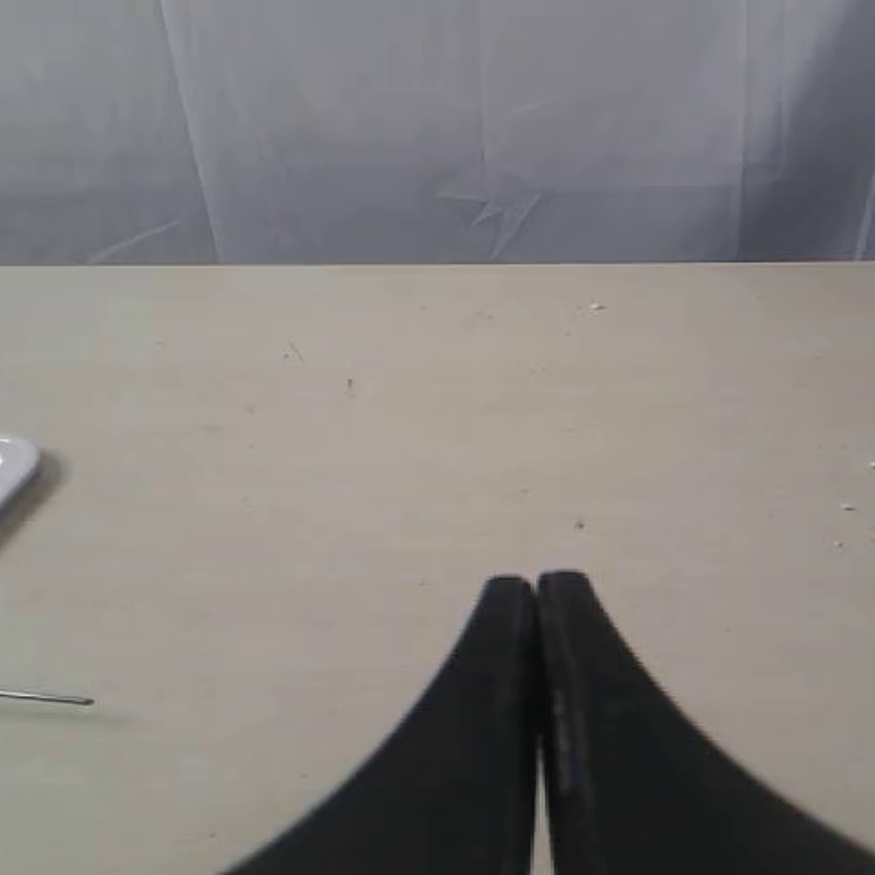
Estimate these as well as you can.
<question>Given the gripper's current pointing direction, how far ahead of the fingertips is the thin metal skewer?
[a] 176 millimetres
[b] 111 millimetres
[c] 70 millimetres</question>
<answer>a</answer>
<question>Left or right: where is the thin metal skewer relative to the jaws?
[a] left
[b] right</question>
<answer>a</answer>
